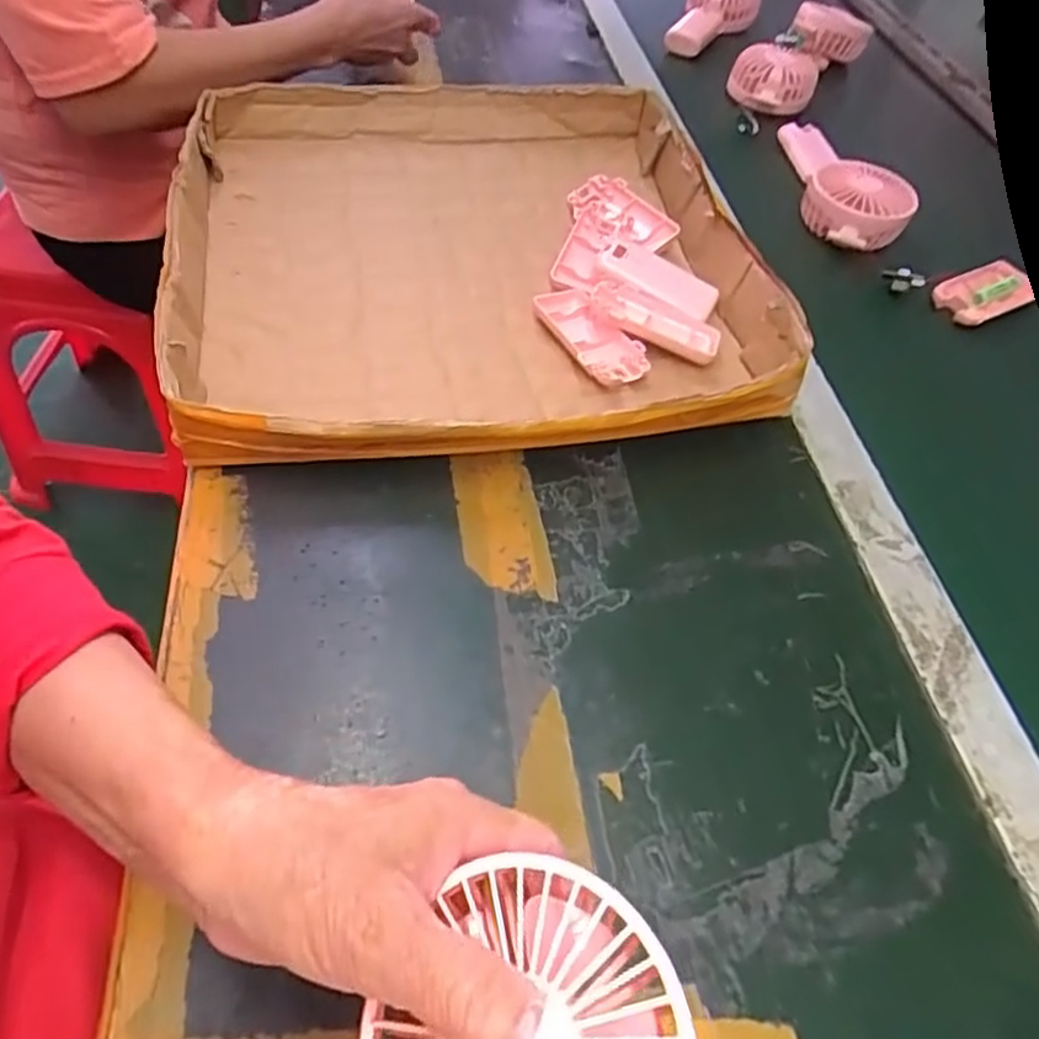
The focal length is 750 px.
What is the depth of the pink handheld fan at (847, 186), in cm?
67.3
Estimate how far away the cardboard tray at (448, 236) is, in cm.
57.4
